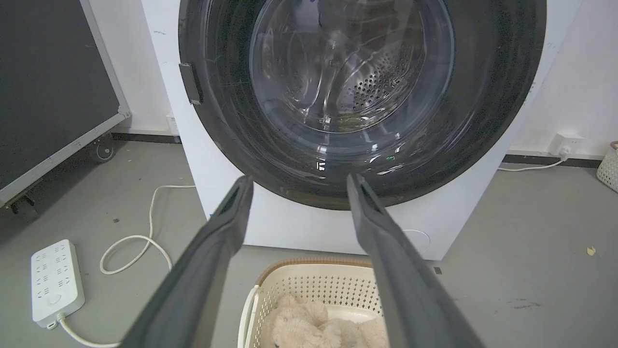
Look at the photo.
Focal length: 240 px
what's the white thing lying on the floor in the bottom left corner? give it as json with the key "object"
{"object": "power strip"}
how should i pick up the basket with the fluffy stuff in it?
grip the rim, keep it level
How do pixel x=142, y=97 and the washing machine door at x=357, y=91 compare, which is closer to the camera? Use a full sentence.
Between pixel x=142, y=97 and the washing machine door at x=357, y=91, the one closer to the camera is the washing machine door at x=357, y=91.
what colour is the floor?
grey
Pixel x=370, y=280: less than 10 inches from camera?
No.
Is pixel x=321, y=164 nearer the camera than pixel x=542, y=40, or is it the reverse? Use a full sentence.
Between pixel x=542, y=40 and pixel x=321, y=164, the nearer to the camera turns out to be pixel x=542, y=40.
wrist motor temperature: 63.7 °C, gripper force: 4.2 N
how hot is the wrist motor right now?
the wrist motor is at 63.7 °c.
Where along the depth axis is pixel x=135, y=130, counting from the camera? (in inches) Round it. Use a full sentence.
The camera sees pixel x=135, y=130 at a depth of 45 inches.
